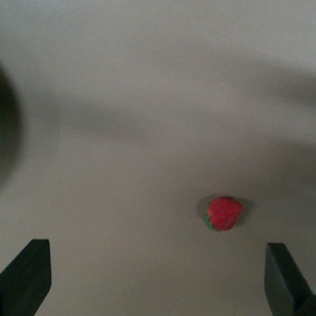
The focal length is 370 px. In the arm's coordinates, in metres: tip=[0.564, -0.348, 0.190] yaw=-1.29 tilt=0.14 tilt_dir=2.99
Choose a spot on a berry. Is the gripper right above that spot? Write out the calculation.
Berry: pixel (224, 212)
Going straight down, the gripper lands at: (182, 147)
Gap right in the image: about 0.038 m
Gap up in the image: about -0.058 m
Image right, in the arm's axes = (cos(yaw), sin(yaw)) = (cos(-1.29), sin(-1.29)) = (0.277, -0.961)
Image up, in the arm's axes = (-sin(yaw), cos(yaw)) = (0.961, 0.277)
Move = gap right * image right + gap up * image up = 0.038 * (0.277, -0.961) + (-0.058) * (0.961, 0.277) = (-0.045, -0.053) m
New position = tip + move = (0.564, -0.348) + (-0.045, -0.053) = (0.519, -0.401) m
Length of the move = sqrt((-0.045)^2 + (-0.053)^2) = 0.070 m
Lined up (within 0.02 m)? 0.070 >= 0.02, so no
